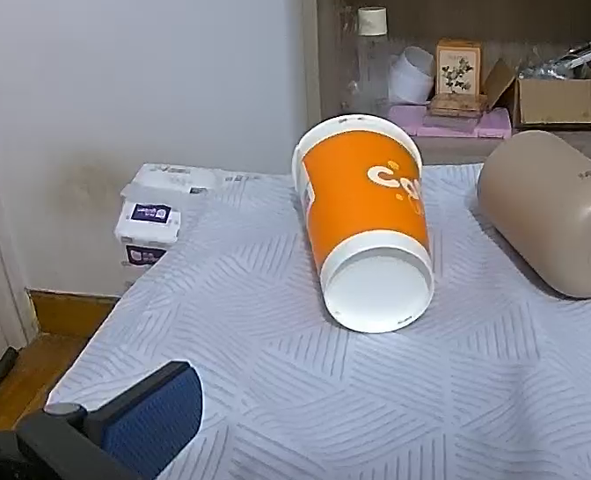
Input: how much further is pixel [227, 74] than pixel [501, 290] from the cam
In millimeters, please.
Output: Looks like 828 mm.
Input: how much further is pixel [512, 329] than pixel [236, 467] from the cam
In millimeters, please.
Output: Looks like 67 mm.
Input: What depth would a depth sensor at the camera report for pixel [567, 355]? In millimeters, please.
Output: Its depth is about 316 mm.
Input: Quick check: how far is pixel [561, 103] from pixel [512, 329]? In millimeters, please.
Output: I get 603 mm.
